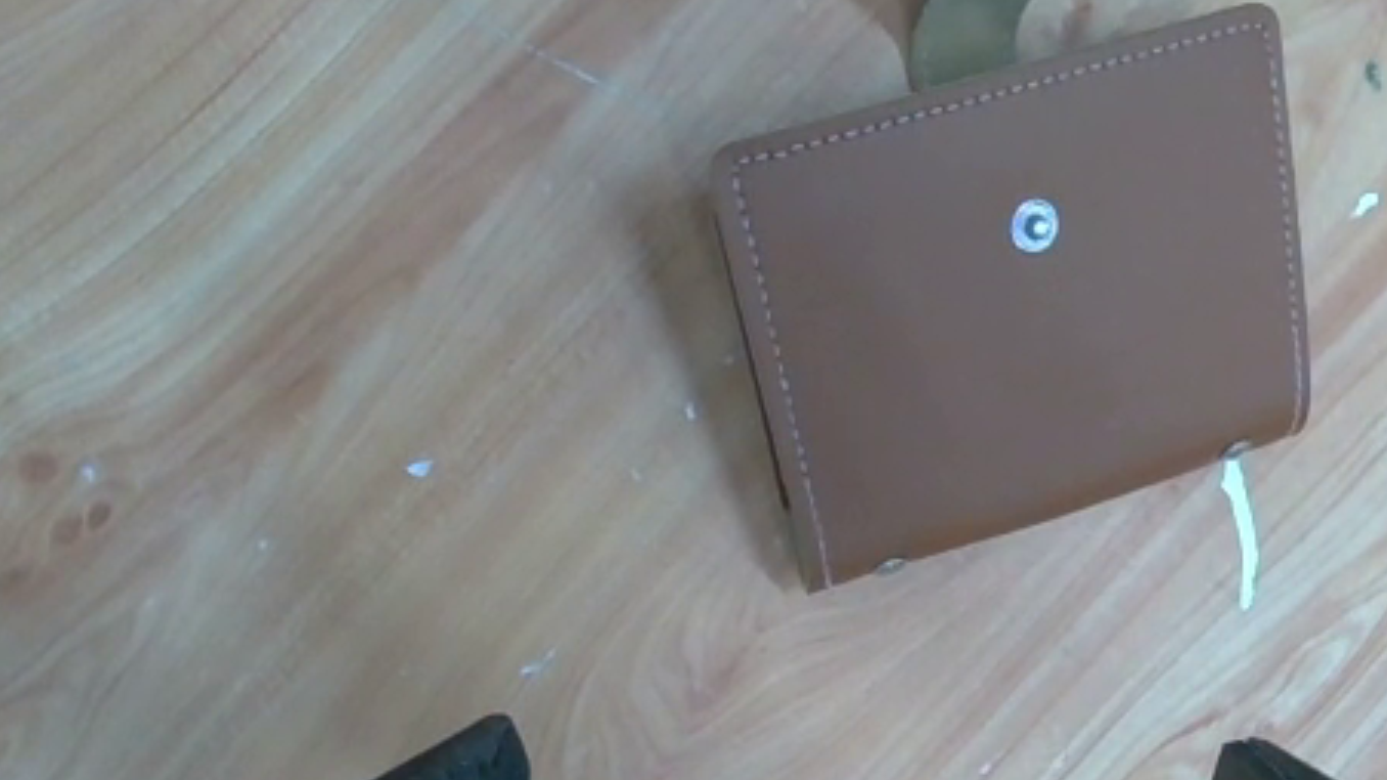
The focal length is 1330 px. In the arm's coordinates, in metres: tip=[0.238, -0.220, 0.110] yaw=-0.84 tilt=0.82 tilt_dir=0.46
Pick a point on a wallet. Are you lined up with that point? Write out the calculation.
Wallet: pixel (1008, 241)
Spot straight below the gripper: (722, 622)
Gap right in the image ≈ 0.043 m
Gap up in the image ≈ 0.068 m
Image right, in the arm's axes = (cos(yaw), sin(yaw)) = (cos(-0.84), sin(-0.84)) = (0.667, -0.745)
Image up, in the arm's axes = (-sin(yaw), cos(yaw)) = (0.745, 0.667)
Move = gap right · image right + gap up · image up = 0.043 · (0.667, -0.745) + 0.068 · (0.745, 0.667) = (0.079, 0.013) m
New position = tip + move = (0.238, -0.220) + (0.079, 0.013) = (0.317, -0.207) m
Length of the move = √(0.079² + 0.013²) = 0.080 m
Lined up (within 0.02 m)? 0.080 ≥ 0.02, so no
